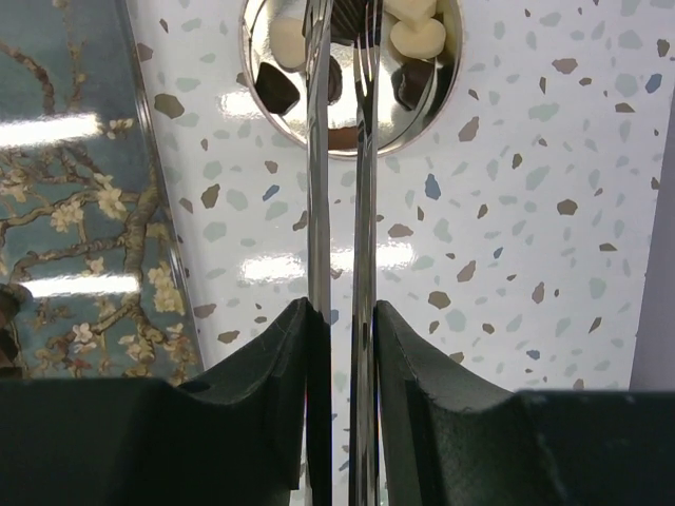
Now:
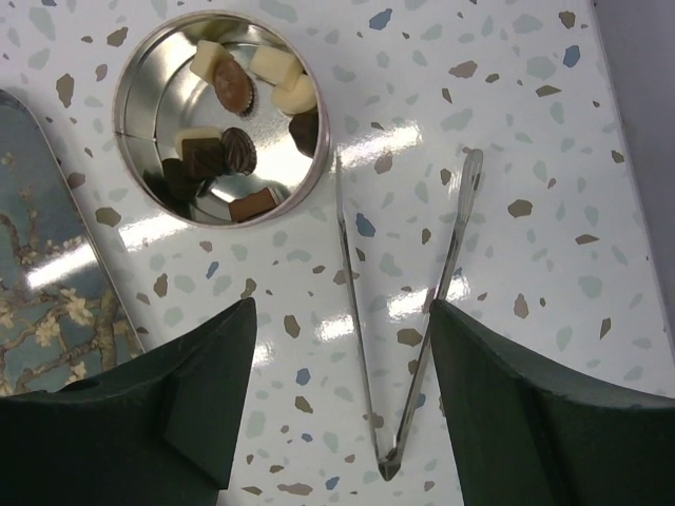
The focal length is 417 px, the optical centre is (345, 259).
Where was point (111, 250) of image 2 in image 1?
[163, 144]
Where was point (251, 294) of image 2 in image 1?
[304, 228]
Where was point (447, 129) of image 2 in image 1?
[533, 117]
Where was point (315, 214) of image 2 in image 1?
[390, 164]
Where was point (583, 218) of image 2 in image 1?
[611, 229]
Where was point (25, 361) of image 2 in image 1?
[32, 243]
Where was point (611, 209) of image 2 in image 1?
[634, 227]
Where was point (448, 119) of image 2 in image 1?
[536, 108]
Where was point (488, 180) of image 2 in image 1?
[550, 175]
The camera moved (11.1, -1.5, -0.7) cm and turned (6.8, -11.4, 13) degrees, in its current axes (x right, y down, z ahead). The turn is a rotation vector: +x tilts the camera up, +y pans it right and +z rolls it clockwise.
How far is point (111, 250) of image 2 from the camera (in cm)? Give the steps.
Match in image 1: (163, 144)
Lens distortion: small
With the camera's turn undone = (163, 144) rotated by (-6.8, 11.4, -13) degrees = (243, 232)
Shift in x = 243 − 111 = 132 px
Pixels from centre = 243 − 345 = -102 px
Depth = (focal length × move right − pixels from centre × move ahead) / shift = (417 × 11.1 − (-102) × (-0.7)) / 132 = (4628.7 − 71.4) / 132 = 4557.3 / 132 = 34.5 cm
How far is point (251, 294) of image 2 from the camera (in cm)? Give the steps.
Match in image 1: (304, 228)
Lens distortion: small
With the camera's turn undone = (304, 228) rotated by (-6.8, 11.4, -13) degrees = (386, 278)
Shift in x = 386 − 251 = 135 px
Pixels from centre = 386 − 345 = 41 px
Depth = (focal length × move right − pixels from centre × move ahead) / shift = (417 × 11.1 − 41 × (-0.7)) / 135 = (4628.7 − (-28.7)) / 135 = 4657.4 / 135 = 34.5 cm
